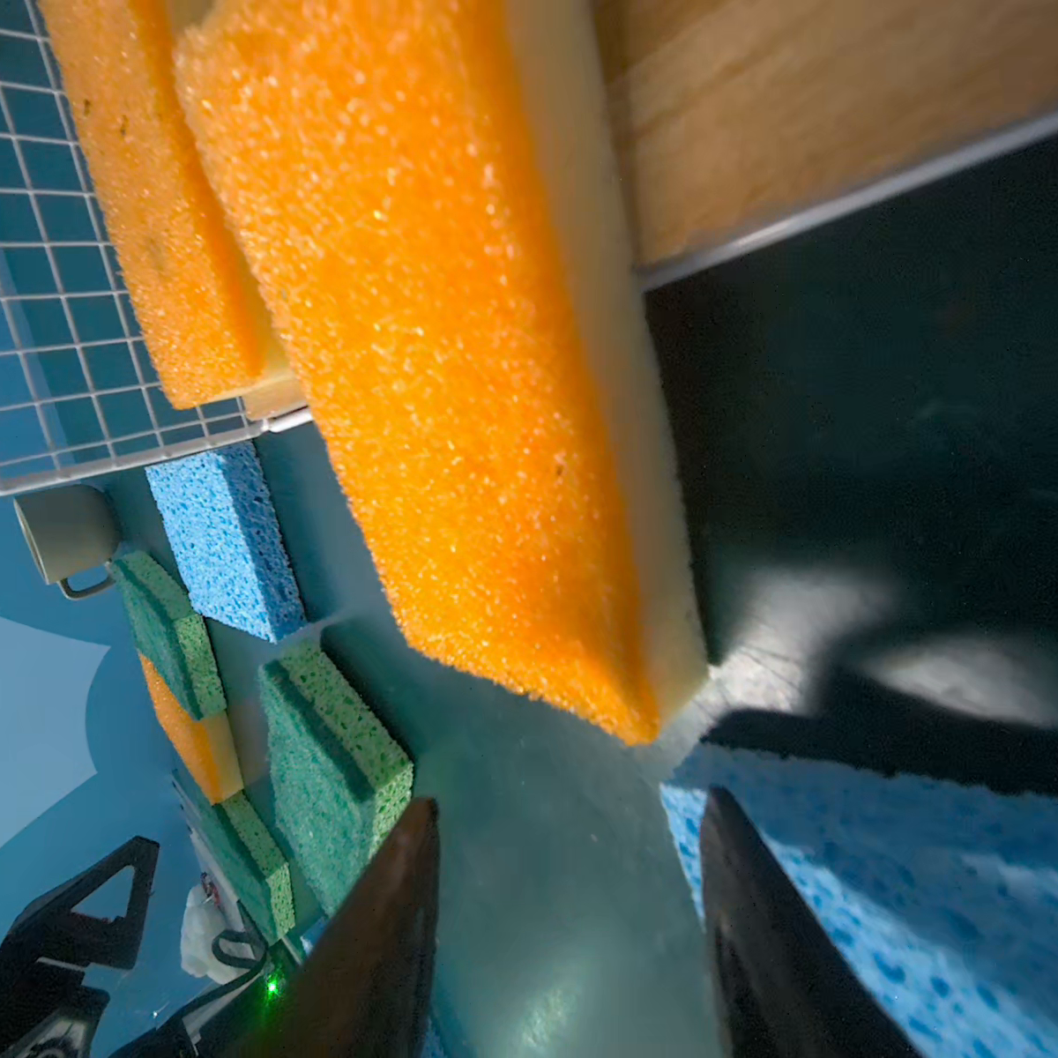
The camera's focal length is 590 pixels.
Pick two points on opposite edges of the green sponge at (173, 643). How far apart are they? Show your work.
Real size ~ 12.0 cm
Opposite edges: (142, 552), (198, 718)
Size in pixels = sqrt((198 - 142)**2 + (718 - 552)**2) = 175 px
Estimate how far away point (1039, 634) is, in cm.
7.3
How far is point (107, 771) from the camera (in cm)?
64.7
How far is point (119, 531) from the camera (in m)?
0.475
